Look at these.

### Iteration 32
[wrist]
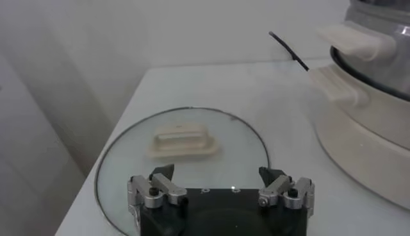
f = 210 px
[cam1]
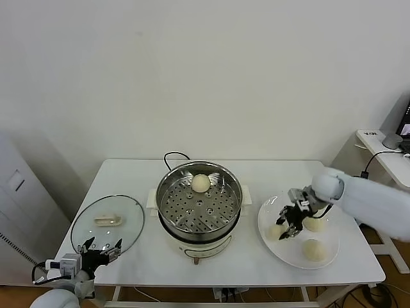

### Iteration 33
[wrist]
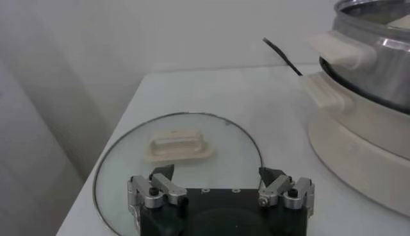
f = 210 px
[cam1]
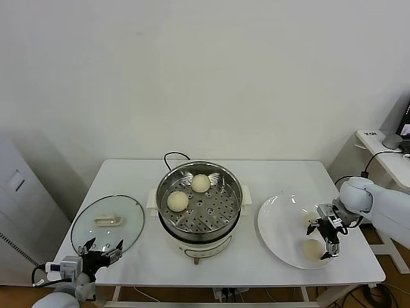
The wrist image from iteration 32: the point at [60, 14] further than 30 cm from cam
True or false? true
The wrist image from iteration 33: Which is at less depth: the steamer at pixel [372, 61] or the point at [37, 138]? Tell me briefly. The steamer at pixel [372, 61], I think.
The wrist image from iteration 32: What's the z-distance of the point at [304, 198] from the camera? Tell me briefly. Maybe 15.1 cm.
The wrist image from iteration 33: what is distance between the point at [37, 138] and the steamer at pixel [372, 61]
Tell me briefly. It's about 73.6 cm.
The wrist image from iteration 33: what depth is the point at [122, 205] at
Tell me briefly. Roughly 30.3 cm from the viewpoint.
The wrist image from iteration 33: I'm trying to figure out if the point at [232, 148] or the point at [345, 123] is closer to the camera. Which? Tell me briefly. Looks like the point at [345, 123].
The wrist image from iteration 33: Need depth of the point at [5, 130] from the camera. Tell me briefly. I'd estimate 48.7 cm.
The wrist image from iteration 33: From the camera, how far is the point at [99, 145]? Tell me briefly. 82.6 cm, roughly.
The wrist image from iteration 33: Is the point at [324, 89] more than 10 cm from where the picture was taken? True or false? true
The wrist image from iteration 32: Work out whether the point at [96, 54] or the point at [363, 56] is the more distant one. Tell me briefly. The point at [96, 54].
